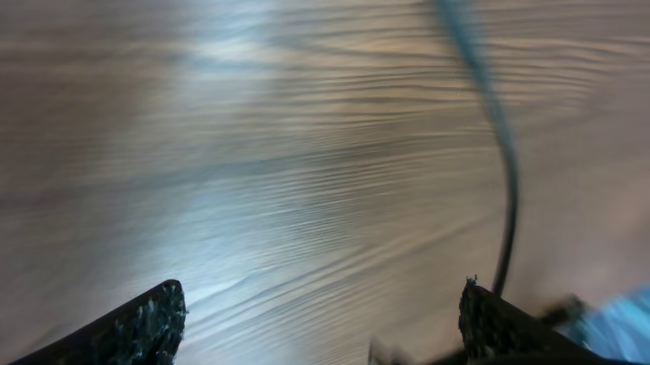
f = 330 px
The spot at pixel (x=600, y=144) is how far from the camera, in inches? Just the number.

14.8

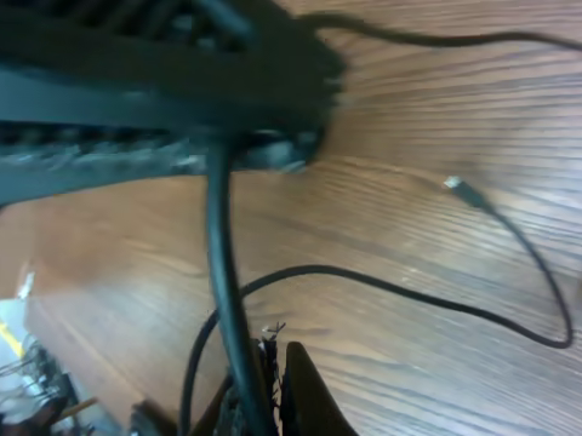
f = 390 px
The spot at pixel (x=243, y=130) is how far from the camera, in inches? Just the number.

2.4

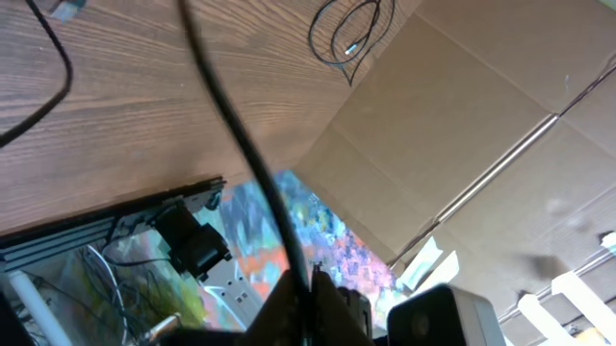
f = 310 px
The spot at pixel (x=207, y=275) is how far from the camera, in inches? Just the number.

19.1

